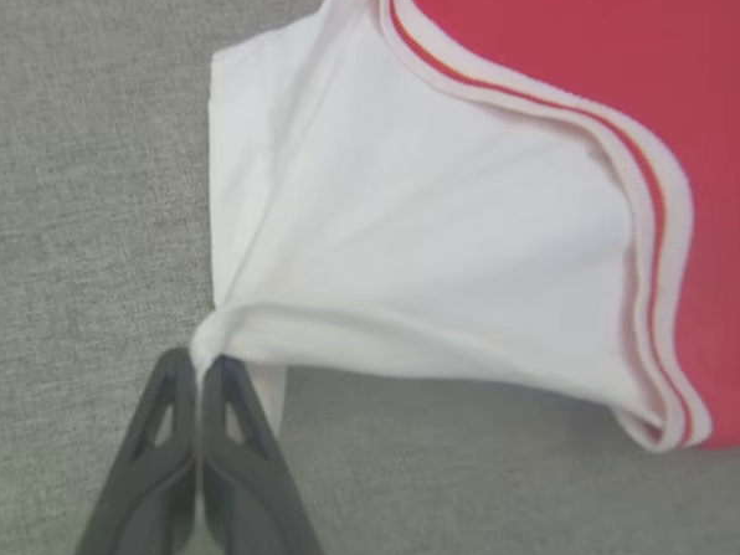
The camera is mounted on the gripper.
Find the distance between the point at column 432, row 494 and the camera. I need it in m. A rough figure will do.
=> ~0.14 meters
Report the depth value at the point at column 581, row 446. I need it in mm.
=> ~156 millimeters
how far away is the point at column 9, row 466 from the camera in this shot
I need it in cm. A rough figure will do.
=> ~12 centimeters
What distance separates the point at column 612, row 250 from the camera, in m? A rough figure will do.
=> ~0.17 meters
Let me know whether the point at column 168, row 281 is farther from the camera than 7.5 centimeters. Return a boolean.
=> True
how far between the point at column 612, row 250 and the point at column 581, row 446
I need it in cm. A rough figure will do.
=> ~5 centimeters
